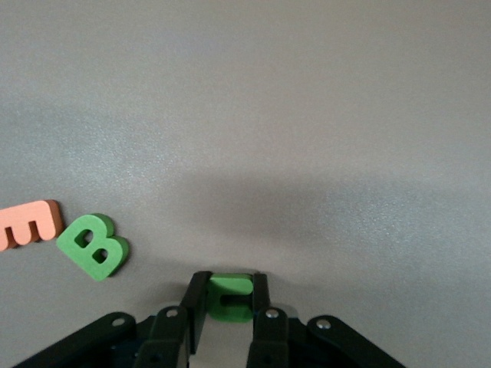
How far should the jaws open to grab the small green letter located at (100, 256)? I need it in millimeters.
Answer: 32 mm
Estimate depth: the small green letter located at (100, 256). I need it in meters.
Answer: 0.154 m
